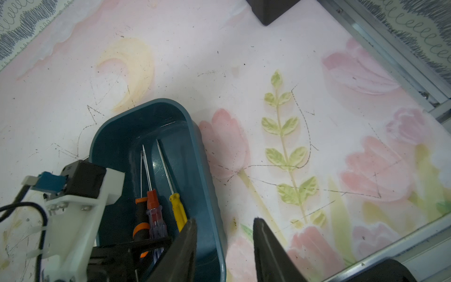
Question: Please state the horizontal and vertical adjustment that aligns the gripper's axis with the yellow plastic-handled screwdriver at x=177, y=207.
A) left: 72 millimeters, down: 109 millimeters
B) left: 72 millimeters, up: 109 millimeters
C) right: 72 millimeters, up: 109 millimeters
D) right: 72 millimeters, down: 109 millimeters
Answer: A)

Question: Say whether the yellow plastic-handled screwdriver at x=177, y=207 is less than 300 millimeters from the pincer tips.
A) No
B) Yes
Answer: B)

